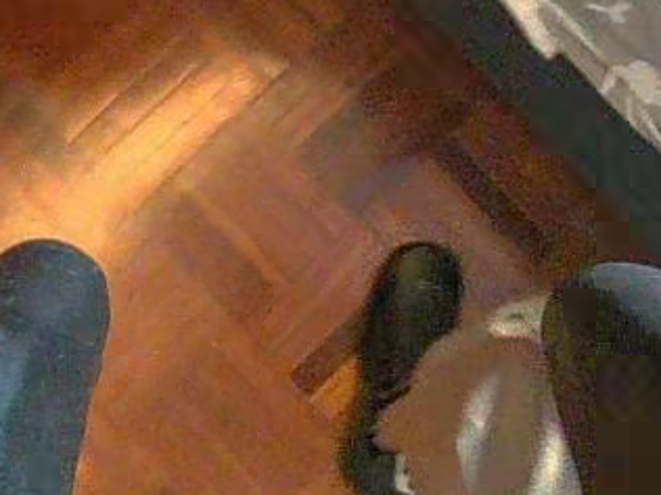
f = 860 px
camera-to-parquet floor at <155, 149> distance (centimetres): 63.8
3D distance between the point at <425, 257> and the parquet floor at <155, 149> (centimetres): 22.2
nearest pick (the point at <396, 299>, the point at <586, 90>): point at <586, 90>
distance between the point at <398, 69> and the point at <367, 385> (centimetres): 24.4
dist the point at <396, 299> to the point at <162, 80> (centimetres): 24.5
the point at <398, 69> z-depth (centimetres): 65.7
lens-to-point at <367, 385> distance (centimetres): 64.6
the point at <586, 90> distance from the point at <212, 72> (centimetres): 27.9
